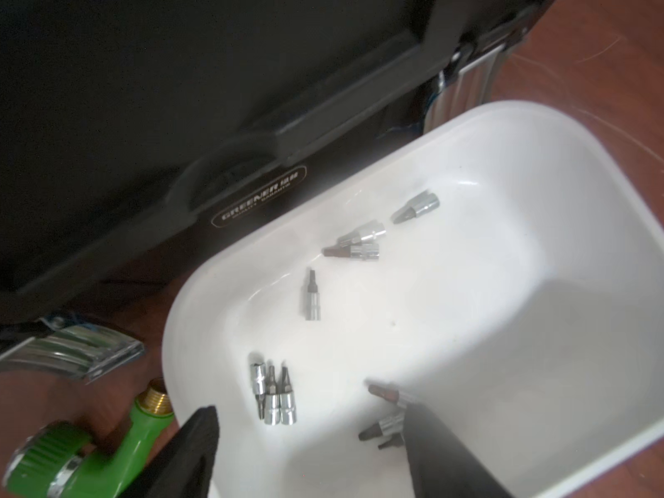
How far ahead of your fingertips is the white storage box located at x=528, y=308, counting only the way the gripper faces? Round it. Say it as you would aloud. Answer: nine centimetres
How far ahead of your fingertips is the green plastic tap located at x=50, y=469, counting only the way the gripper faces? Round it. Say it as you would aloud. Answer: four centimetres
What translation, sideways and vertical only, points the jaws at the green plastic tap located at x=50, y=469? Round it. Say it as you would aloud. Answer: left by sixteen centimetres and down by ten centimetres
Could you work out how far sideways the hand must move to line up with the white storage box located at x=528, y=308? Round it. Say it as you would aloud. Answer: right by fourteen centimetres
